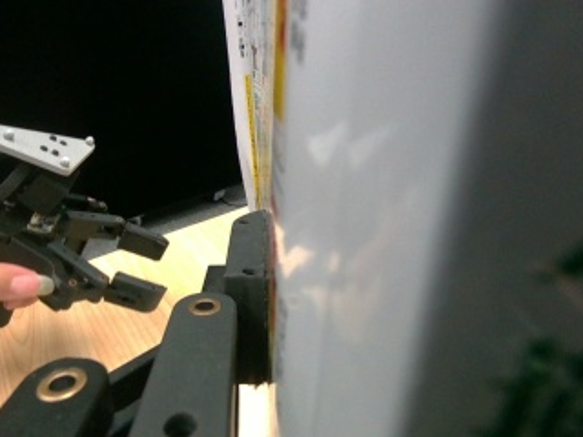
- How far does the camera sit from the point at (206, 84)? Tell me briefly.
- Somewhere near 55.0 in.
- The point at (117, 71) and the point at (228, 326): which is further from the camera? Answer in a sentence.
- The point at (117, 71) is farther.
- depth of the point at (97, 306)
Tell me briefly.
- Around 15.0 in.
